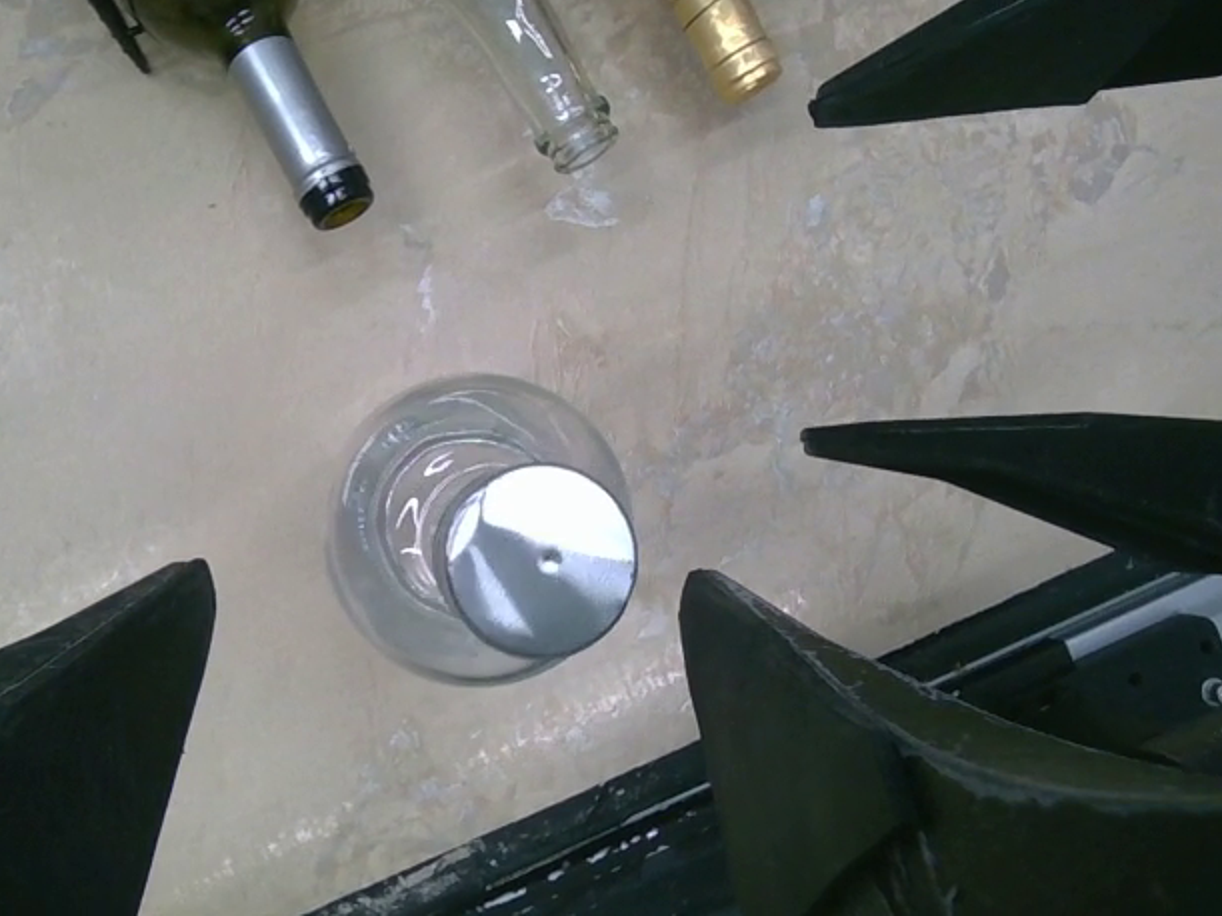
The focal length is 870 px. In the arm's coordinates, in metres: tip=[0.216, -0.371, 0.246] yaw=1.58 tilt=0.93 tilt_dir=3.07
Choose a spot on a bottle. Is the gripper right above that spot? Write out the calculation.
Bottle: pixel (481, 555)
Spot straight below the gripper: (446, 582)
Error right in the image: about 0.006 m
Error up in the image: about 0.005 m
Image right, in the arm's axes = (cos(yaw), sin(yaw)) = (cos(1.58), sin(1.58)) = (-0.009, 1.000)
Image up, in the arm's axes = (-sin(yaw), cos(yaw)) = (-1.000, -0.009)
Move = error right * image right + error up * image up = 0.006 * (-0.009, 1.000) + 0.005 * (-1.000, -0.009) = (-0.005, 0.006) m
New position = tip + move = (0.216, -0.371) + (-0.005, 0.006) = (0.211, -0.365) m
Distance to move = sqrt((-0.005)^2 + 0.006^2) = 0.008 m
Lined up (within 0.02 m)? 0.008 < 0.02, so yes
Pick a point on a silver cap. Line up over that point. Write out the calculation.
Silver cap: pixel (539, 545)
Spot straight below the gripper: (446, 582)
Error right in the image: about 0.015 m
Error up in the image: about 0.007 m
Image right, in the arm's axes = (cos(yaw), sin(yaw)) = (cos(1.58), sin(1.58)) = (-0.009, 1.000)
Image up, in the arm's axes = (-sin(yaw), cos(yaw)) = (-1.000, -0.009)
Move = error right * image right + error up * image up = 0.015 * (-0.009, 1.000) + 0.007 * (-1.000, -0.009) = (-0.007, 0.015) m
New position = tip + move = (0.216, -0.371) + (-0.007, 0.015) = (0.209, -0.356) m
Distance to move = sqrt((-0.007)^2 + 0.015^2) = 0.017 m
Already lined up (within 0.02 m)? 0.017 < 0.02, so yes
